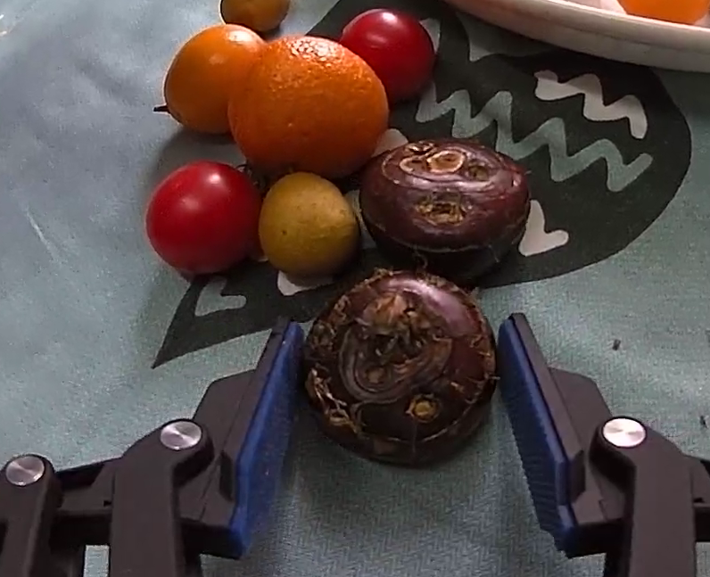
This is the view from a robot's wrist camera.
<question>In this picture, how far from the camera is the spot at pixel (x=424, y=385)? (Unit: cm) No need to be exact. Say it as you would aloud.</question>
<answer>eleven centimetres</answer>
<question>In this picture, how far from the camera is the spot at pixel (x=144, y=452)? (Unit: cm) No need to be exact. Say it as you would aloud.</question>
<answer>eight centimetres</answer>
<question>In this picture, how far from the camera is the spot at pixel (x=30, y=93)? (Unit: cm) No need to be exact. Say it as you would aloud.</question>
<answer>twenty-one centimetres</answer>
<question>In this picture, how far from the camera is the spot at pixel (x=375, y=346)? (Unit: cm) No need to be exact. Say it as you would aloud.</question>
<answer>eleven centimetres</answer>
<question>In this picture, how far from the camera is the spot at pixel (x=365, y=424)? (Unit: cm) No need to be exact. Say it as you would aloud.</question>
<answer>eleven centimetres</answer>
<question>In this picture, how far from the camera is the spot at pixel (x=696, y=355)? (Unit: cm) No need to be exact. Say it as you would aloud.</question>
<answer>eleven centimetres</answer>
<question>Determine the distance from the spot at pixel (x=424, y=385) to the spot at pixel (x=696, y=355). (Unit: cm) No need to be exact. Say it as you would aloud.</question>
<answer>seven centimetres</answer>
